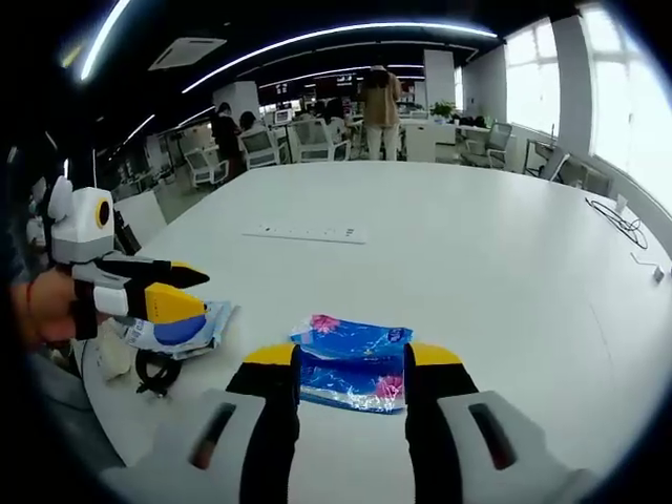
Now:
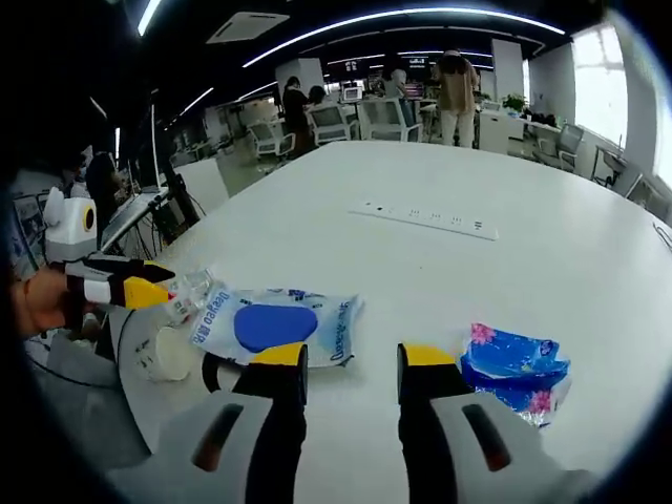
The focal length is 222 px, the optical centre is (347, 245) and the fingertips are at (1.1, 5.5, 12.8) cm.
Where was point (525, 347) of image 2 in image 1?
[370, 334]
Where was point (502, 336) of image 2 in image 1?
[346, 325]
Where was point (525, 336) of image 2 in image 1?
[374, 325]
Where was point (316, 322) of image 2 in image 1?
[204, 322]
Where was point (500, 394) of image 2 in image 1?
[337, 375]
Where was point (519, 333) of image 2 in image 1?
[367, 322]
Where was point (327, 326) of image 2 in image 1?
[210, 324]
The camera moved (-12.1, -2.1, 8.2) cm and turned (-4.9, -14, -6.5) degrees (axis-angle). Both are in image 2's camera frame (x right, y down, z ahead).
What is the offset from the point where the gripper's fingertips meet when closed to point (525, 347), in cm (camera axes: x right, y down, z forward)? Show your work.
Same point in image 1: (370, 334)
Lens distortion: too large to triangulate
Estimated depth ~ 16.8 cm
Right of the camera ~ 19.9 cm
Down from the camera ~ 11.5 cm
From the fingertips = (right, down, depth) - fingertips = (19.9, 11.5, 16.8) - (1.1, 5.5, 12.8) = (18.8, 6.0, 4.0) cm
Between the fingers? no
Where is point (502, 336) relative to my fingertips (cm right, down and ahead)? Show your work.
Same point in image 1: (346, 325)
Lens distortion: too large to triangulate
Estimated depth ~ 19.0 cm
Right of the camera ~ 17.5 cm
Down from the camera ~ 10.4 cm
From the fingertips = (right, down, depth) - fingertips = (17.5, 10.4, 19.0) - (1.1, 5.5, 12.8) = (16.4, 4.9, 6.2) cm
Between the fingers? no
